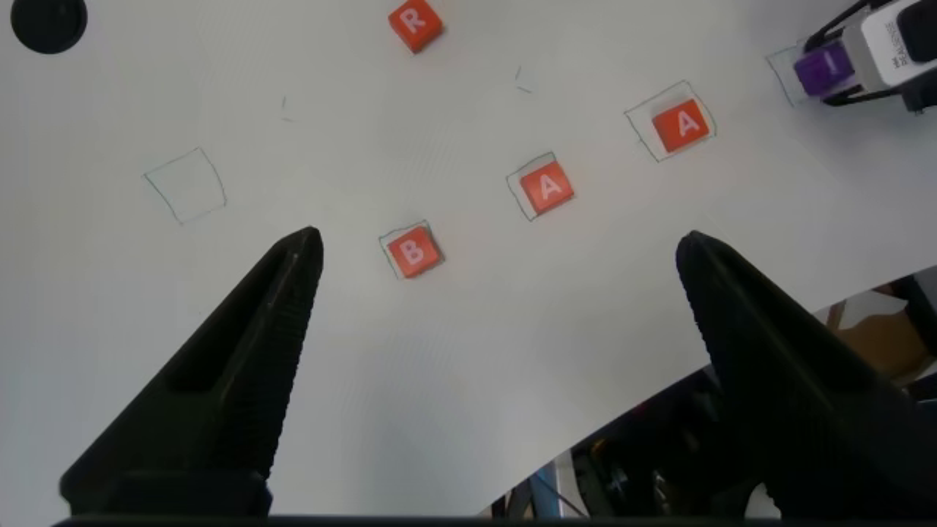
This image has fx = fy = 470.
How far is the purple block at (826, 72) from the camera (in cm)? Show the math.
True size ≈ 3.1 cm
Endpoints: (815, 50), (833, 86)
Apparent size = sqrt((833 - 815)^2 + (86 - 50)^2) = 40 px
Distance from the camera = focal length * true size / apparent size = 470 * 3.1 / 40 = 36.4 cm
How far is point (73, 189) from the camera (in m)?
0.369
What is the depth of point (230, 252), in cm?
36.9
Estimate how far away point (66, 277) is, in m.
0.368
